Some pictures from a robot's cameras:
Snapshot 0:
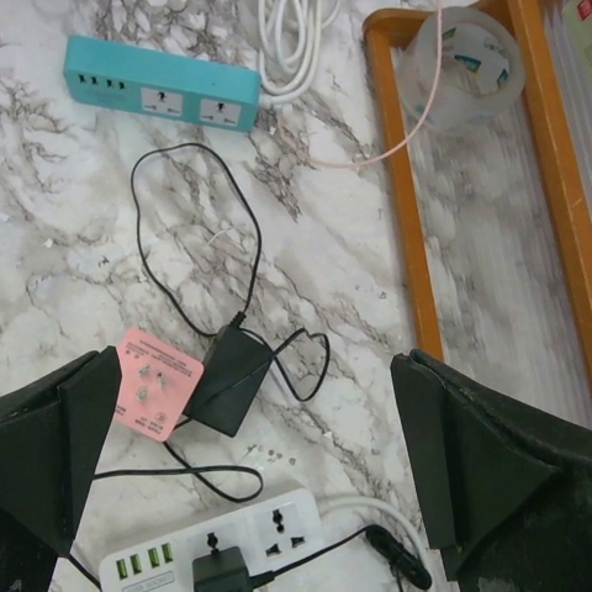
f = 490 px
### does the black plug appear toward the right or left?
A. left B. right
B. right

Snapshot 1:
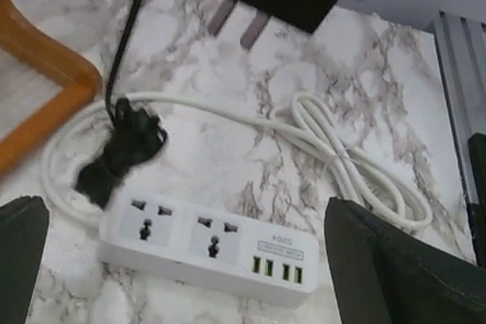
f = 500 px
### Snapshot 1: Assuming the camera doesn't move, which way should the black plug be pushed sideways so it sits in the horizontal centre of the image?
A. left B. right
B. right

